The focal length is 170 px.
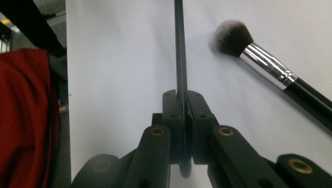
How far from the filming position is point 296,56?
6.77 inches

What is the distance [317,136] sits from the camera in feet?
0.47

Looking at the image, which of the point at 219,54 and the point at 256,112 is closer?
the point at 256,112

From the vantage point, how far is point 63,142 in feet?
0.77

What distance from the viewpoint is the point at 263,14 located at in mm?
197

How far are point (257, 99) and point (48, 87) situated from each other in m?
0.28

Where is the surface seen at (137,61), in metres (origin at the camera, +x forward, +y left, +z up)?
(0.194, 0.032, 0.036)

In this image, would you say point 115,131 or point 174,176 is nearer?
point 174,176

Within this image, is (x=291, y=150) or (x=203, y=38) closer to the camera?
(x=291, y=150)

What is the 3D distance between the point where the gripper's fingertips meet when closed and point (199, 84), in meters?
0.07

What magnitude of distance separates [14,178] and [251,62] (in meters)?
0.29

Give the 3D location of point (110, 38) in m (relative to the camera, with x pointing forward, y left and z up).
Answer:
(0.212, 0.070, 0.068)

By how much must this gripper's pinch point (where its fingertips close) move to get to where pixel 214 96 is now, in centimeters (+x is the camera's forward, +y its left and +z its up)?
(5.5, -3.9, 0.4)

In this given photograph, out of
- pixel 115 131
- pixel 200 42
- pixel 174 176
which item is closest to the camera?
pixel 174 176

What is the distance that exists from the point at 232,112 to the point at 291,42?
0.10 metres

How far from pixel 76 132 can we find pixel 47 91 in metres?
0.12

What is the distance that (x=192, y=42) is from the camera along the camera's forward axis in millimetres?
195

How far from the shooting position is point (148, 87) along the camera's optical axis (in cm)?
18.0

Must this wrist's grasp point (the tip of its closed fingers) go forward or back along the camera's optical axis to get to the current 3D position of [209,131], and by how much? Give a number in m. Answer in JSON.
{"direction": "back", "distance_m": 0.036}

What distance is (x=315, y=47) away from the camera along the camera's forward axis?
0.17 meters

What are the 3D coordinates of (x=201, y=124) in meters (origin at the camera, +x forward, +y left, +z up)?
(0.075, -0.016, -0.014)

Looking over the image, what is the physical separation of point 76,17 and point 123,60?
0.11 meters

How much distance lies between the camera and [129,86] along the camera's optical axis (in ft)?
0.60

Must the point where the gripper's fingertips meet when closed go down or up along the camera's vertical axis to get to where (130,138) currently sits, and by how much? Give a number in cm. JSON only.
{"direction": "down", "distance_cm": 3.6}

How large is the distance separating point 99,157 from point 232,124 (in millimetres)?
129

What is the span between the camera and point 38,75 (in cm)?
25.9

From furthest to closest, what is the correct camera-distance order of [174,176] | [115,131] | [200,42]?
[200,42], [115,131], [174,176]
